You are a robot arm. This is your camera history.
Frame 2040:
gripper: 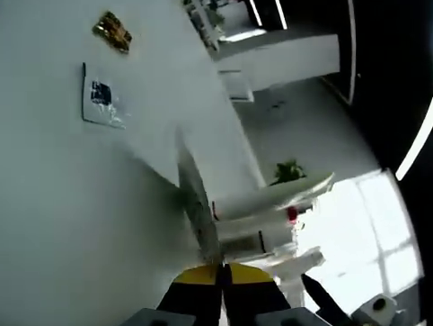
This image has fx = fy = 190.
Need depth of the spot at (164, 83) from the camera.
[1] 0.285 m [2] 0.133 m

1

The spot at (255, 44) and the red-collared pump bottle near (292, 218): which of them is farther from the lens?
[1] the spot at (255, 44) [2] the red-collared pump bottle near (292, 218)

1

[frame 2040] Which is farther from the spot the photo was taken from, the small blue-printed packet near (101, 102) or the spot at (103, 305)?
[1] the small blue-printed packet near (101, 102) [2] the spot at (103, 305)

1

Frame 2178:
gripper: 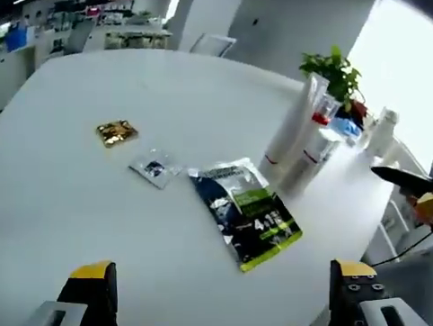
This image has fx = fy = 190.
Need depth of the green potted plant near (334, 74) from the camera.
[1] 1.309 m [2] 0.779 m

2

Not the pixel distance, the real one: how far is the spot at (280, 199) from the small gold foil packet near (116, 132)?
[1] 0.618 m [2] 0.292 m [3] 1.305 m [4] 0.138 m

2

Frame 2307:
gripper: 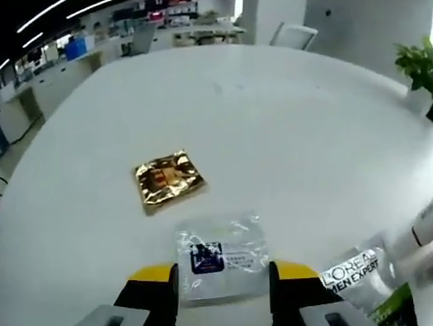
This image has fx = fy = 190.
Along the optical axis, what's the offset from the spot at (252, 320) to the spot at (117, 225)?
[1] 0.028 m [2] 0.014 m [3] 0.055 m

3

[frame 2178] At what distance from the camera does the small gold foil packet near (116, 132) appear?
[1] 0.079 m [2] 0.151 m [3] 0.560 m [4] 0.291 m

4

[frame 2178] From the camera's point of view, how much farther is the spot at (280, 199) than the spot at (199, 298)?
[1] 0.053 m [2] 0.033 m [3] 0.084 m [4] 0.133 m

4

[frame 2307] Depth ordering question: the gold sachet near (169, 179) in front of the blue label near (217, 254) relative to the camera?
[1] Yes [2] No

2

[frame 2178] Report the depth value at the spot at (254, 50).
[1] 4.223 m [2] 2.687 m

2

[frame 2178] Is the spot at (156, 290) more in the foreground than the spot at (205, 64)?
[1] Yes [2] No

1

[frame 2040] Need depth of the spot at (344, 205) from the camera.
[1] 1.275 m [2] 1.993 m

2

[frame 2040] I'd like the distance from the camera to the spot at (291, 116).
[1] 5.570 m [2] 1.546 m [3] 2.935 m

3

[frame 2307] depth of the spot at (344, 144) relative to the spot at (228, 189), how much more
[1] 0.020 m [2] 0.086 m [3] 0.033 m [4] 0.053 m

4

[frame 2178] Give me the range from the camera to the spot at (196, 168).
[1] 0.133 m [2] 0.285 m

2

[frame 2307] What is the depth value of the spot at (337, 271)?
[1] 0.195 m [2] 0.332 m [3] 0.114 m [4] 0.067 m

3

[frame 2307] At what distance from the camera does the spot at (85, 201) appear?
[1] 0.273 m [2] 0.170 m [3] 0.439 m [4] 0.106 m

2

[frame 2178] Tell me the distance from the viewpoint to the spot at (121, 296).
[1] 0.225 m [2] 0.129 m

2

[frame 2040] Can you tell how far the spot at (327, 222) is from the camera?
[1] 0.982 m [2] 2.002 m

2

